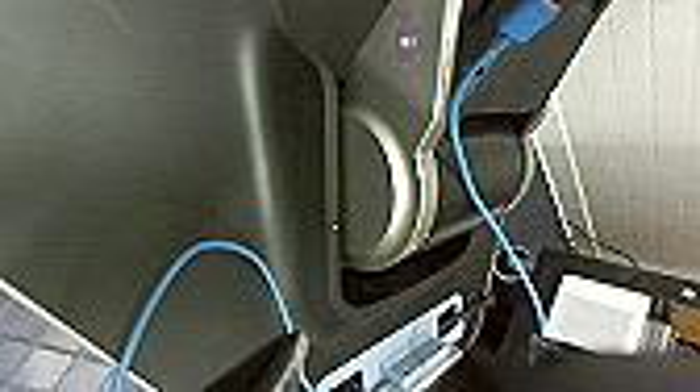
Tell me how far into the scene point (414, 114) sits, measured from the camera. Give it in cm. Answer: 22.1 centimetres.
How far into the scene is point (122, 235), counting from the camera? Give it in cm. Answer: 20.0 centimetres.
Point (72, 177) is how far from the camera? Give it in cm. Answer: 18.4 centimetres.
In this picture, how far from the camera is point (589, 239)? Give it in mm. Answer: 1794 millimetres.
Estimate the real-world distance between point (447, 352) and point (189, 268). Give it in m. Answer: 0.267 metres.
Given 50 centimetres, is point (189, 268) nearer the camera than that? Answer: Yes.
